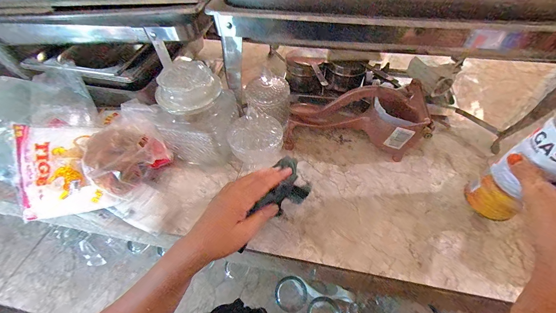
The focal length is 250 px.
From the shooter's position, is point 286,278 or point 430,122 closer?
point 430,122

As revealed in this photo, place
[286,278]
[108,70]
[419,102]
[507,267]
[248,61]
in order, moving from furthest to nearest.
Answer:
[248,61], [286,278], [108,70], [419,102], [507,267]

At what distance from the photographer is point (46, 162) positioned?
0.40 meters

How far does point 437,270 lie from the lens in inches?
13.46

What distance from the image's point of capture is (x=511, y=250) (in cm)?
35.2

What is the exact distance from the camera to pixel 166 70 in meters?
0.37

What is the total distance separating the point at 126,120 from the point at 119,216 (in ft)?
0.56

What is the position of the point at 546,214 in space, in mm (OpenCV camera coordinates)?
(266, 57, 244)

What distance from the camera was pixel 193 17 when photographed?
397mm

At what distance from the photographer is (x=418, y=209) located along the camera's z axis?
0.40m

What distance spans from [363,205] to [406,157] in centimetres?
14.0

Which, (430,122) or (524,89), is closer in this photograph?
(430,122)

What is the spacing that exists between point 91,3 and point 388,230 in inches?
23.53

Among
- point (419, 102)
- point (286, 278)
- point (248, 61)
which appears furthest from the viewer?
point (248, 61)

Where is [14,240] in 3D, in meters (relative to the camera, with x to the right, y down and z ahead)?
(-0.753, 0.241, 0.704)

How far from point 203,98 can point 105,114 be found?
27.5 cm

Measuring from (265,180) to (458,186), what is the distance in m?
0.34

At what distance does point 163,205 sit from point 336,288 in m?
0.40

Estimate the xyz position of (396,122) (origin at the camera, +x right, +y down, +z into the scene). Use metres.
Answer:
(0.202, -0.059, 0.422)

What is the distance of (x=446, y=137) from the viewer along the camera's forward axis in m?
0.49

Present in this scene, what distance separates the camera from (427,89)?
50.3 cm

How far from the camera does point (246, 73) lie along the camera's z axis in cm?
66.0
